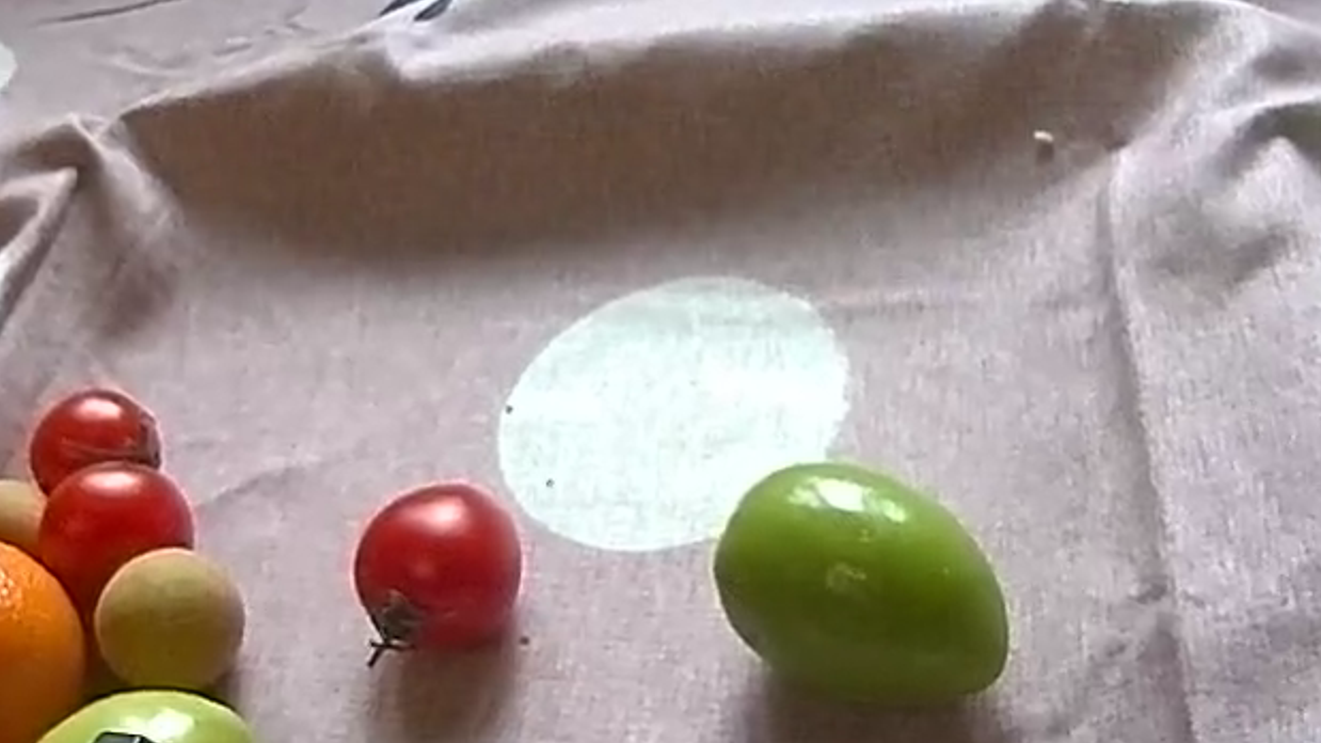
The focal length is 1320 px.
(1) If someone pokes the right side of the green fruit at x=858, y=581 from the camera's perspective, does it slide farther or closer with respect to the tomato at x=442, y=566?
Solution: closer
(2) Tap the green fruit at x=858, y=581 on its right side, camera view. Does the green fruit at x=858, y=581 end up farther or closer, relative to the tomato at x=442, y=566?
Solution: closer
